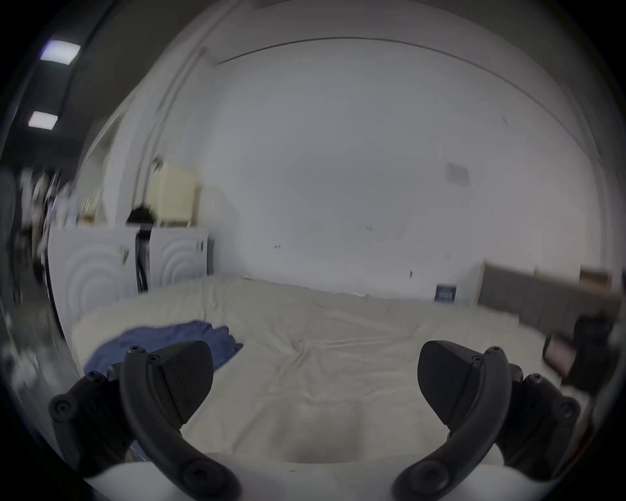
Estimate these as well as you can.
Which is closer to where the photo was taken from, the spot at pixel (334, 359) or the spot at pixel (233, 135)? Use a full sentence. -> Between the spot at pixel (334, 359) and the spot at pixel (233, 135), the one more in the foreground is the spot at pixel (334, 359).
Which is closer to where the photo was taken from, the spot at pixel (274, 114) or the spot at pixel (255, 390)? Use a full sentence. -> Between the spot at pixel (274, 114) and the spot at pixel (255, 390), the one more in the foreground is the spot at pixel (255, 390).
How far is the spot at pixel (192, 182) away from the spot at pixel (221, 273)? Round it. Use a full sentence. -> Measured in 3D, the distance from the spot at pixel (192, 182) to the spot at pixel (221, 273) is 3 feet.
